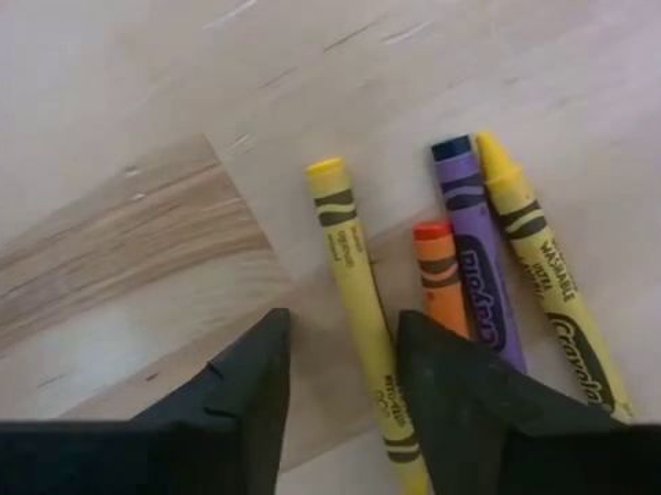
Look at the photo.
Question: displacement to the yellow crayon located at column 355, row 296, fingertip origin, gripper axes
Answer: right by 0.1 cm, then up by 1.2 cm, then back by 0.5 cm

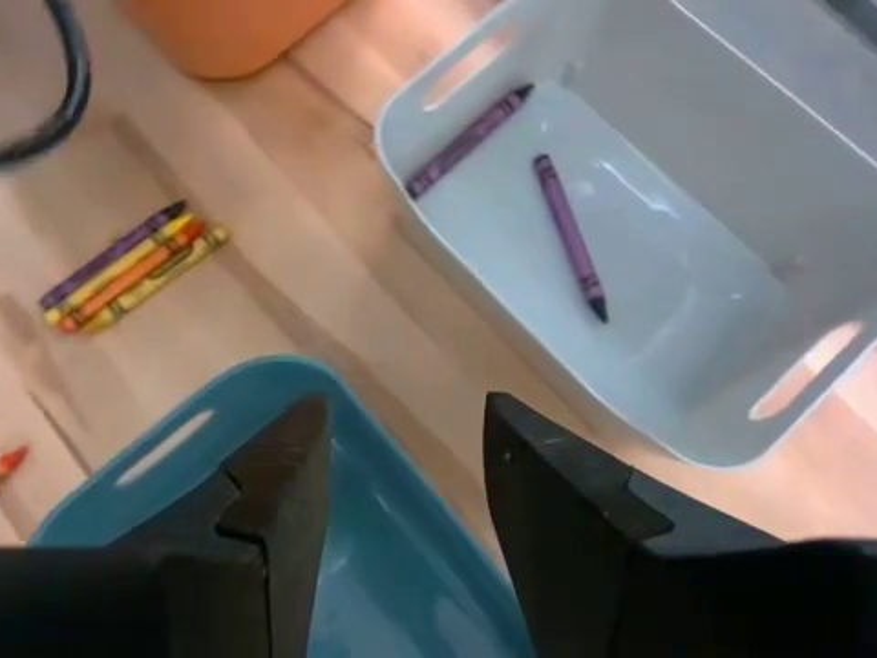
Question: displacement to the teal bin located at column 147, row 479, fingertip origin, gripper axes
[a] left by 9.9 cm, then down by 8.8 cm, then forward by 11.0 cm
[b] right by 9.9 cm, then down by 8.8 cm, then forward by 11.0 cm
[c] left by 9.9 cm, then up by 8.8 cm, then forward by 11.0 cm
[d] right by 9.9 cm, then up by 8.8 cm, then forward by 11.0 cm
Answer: [a]

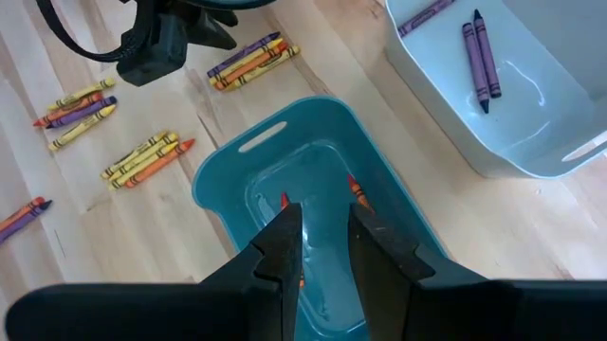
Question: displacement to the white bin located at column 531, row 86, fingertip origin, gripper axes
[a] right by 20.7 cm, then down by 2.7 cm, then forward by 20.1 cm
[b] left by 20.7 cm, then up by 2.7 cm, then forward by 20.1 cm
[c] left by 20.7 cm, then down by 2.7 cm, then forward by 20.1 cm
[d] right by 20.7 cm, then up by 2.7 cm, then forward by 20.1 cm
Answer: [d]

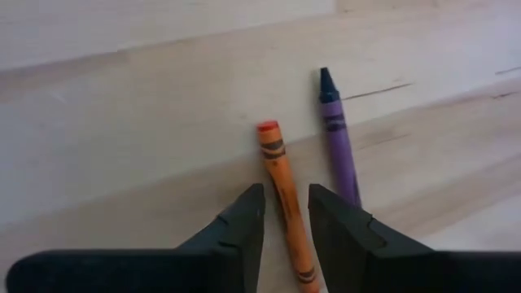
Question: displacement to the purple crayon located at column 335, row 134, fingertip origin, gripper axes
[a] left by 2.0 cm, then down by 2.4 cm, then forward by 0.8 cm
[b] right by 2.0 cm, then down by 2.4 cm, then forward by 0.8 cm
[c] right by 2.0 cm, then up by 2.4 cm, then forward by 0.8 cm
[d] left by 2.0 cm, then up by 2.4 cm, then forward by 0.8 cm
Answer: [c]

